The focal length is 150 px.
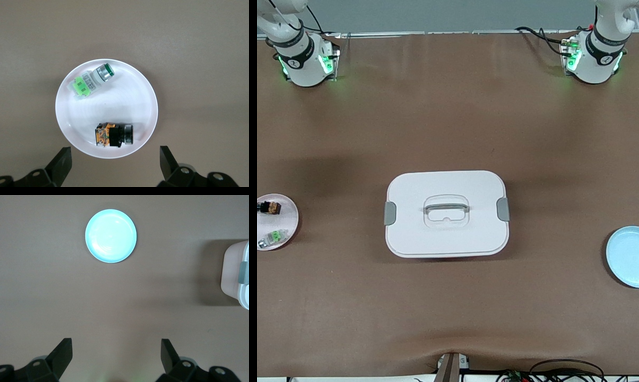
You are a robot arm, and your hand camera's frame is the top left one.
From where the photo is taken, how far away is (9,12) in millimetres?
263

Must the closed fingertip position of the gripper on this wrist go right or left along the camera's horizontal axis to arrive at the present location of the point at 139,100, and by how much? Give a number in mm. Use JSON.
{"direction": "right", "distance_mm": 36}

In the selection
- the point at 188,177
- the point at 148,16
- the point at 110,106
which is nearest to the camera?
the point at 188,177

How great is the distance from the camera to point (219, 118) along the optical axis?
0.278 m

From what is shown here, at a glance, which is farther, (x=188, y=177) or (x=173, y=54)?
(x=173, y=54)

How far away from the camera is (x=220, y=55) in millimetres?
258

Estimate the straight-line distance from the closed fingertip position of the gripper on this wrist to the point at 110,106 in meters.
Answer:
0.128

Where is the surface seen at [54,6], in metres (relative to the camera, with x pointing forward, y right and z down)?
(0.257, -0.123, -0.150)

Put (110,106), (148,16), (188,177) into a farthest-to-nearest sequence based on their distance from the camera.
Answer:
(110,106)
(148,16)
(188,177)

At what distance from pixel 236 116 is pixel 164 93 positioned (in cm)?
14.2

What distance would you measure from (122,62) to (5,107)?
0.825 ft

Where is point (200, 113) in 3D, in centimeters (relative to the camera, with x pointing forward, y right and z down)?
(27.9, 14.0, 3.5)

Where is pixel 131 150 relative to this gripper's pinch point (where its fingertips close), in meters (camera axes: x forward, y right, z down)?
(0.117, 0.022, 0.046)

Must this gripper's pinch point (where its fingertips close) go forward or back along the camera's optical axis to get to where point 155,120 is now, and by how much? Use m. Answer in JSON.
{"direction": "forward", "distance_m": 0.102}

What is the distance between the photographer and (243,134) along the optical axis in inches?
11.10

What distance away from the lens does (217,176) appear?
0.093 metres

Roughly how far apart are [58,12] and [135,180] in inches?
13.94

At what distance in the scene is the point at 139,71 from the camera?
0.271m

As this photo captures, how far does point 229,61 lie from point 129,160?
0.858 feet

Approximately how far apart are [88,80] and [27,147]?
20.5 cm

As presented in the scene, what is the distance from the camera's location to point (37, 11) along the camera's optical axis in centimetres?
26.0

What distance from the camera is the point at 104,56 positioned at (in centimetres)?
26.9

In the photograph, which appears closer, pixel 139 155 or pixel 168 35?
pixel 168 35

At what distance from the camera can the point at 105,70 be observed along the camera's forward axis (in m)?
0.246

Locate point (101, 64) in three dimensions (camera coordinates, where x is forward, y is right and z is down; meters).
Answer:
(0.262, -0.040, -0.051)

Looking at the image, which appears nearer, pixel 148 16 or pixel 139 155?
pixel 148 16
